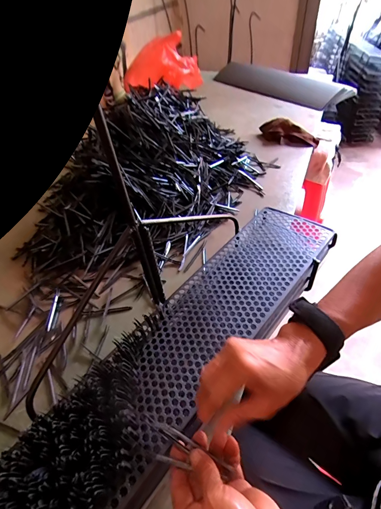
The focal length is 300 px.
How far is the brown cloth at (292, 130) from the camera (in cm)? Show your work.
Edges: (260, 133), (319, 139)
Real size ~ 18.5 cm
Size in the image = sqrt((319 - 260)**2 + (139 - 133)**2) = 59 px
Depth = focal length * real size / size in the image = 300 * 18.5 / 59 = 94.1 cm
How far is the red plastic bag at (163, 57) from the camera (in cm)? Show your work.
Edges: (123, 80), (202, 80)
Real size ~ 31.7 cm
Size in the image = 202 - 123 = 79 px
Depth = focal length * real size / size in the image = 300 * 31.7 / 79 = 120.4 cm
